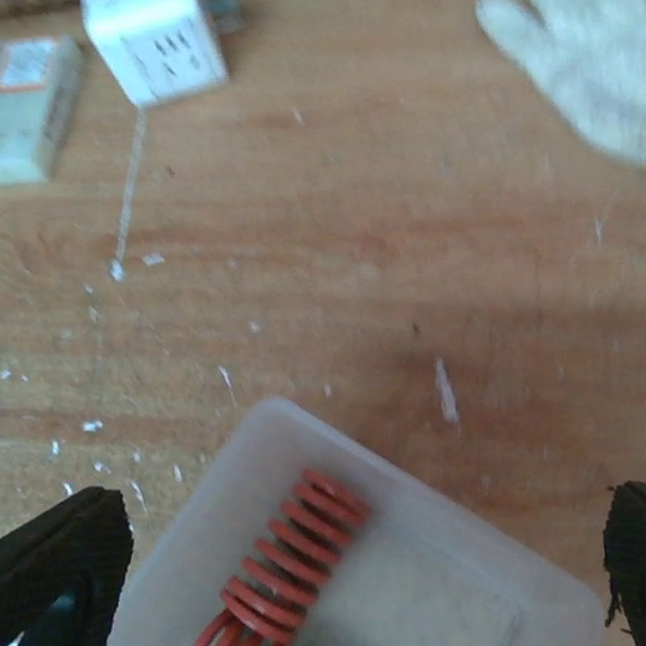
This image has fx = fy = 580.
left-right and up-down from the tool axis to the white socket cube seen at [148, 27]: 113mm left, then 72mm up
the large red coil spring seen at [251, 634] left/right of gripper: left
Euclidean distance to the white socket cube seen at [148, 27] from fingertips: 282mm
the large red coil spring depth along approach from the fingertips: 46mm
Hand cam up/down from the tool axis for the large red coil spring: down
